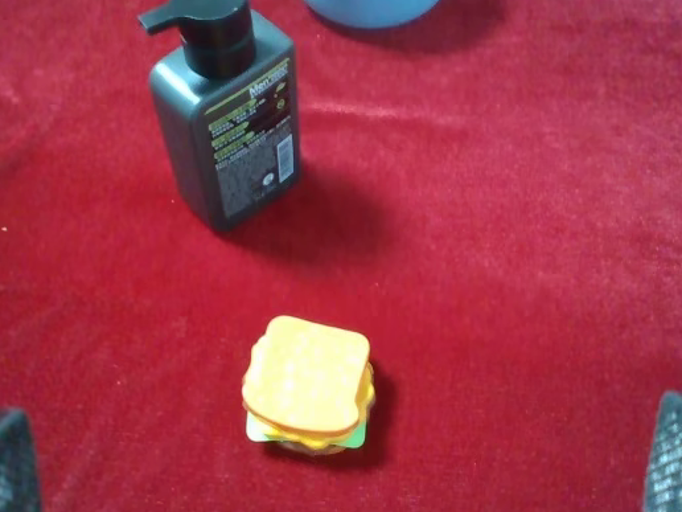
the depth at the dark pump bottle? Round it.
~14 inches.
